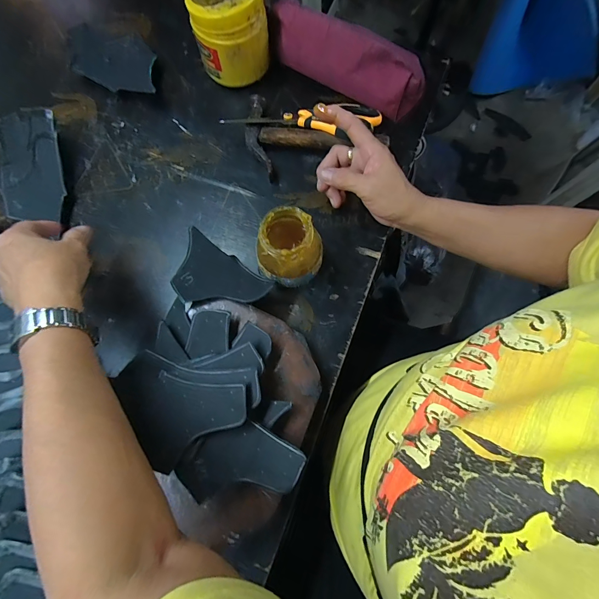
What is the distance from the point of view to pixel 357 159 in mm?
362

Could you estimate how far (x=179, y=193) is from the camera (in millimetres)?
417

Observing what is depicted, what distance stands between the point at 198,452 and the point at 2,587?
0.19 m

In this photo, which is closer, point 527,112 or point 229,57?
point 229,57

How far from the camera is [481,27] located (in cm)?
115.2

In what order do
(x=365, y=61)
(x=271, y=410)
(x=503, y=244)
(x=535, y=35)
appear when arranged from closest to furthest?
(x=271, y=410), (x=503, y=244), (x=365, y=61), (x=535, y=35)

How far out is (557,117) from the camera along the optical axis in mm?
1249

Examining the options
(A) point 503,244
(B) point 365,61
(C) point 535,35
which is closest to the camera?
(A) point 503,244

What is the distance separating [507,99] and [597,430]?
153.8 cm

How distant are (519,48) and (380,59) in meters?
1.29

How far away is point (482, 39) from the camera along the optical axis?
1191 millimetres

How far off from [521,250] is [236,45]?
1.365ft

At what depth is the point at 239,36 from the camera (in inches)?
15.14

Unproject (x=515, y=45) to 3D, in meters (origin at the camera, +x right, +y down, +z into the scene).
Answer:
(0.819, -0.960, 1.211)

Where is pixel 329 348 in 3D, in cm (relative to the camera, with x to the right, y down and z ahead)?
(3.4, 5.5, 36.0)

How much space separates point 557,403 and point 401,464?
0.10m

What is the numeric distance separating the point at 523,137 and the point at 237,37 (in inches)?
52.02

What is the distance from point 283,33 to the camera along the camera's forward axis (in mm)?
424

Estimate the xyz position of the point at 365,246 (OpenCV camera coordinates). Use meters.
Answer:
(0.081, -0.065, 0.390)

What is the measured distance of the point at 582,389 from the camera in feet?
0.56

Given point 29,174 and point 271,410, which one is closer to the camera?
point 271,410

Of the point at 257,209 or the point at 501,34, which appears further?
the point at 501,34

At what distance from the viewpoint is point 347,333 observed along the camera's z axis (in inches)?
14.37
